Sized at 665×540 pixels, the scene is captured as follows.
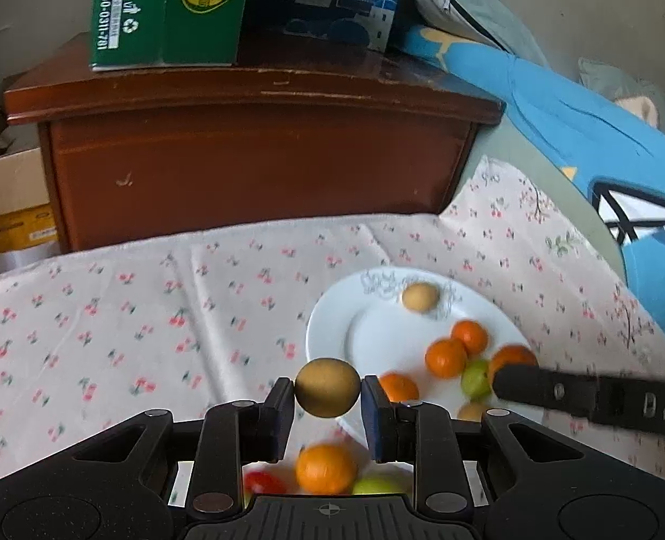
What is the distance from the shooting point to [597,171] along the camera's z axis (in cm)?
32.0

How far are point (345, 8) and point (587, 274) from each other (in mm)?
456

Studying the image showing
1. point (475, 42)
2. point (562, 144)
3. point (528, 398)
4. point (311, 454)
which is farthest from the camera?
point (475, 42)

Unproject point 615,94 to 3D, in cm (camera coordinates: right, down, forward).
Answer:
(70.8, -45.4, 74.6)

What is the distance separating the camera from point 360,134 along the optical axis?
37.8 cm

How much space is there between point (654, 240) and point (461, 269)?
0.21m

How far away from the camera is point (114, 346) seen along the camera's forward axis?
0.26m

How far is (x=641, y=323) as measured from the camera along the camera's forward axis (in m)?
0.29

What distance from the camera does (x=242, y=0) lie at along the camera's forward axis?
238mm

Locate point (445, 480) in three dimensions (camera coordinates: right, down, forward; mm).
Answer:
(21, 39, 65)

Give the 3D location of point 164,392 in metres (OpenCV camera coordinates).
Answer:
(-0.115, 0.083, 0.246)

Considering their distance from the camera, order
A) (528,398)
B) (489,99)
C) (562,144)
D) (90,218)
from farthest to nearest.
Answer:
(489,99), (562,144), (90,218), (528,398)

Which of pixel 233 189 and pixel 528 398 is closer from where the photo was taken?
pixel 528 398

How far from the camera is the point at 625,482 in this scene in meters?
0.05

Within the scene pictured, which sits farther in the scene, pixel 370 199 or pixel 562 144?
pixel 370 199

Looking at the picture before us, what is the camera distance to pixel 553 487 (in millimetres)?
57

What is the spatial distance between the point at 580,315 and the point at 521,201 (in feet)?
0.46

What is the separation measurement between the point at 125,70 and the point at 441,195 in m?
0.39

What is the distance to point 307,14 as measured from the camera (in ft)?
1.57

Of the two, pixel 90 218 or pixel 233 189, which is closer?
pixel 90 218

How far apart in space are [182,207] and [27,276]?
0.537 feet

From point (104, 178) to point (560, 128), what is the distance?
0.44m

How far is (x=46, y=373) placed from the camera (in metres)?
0.23
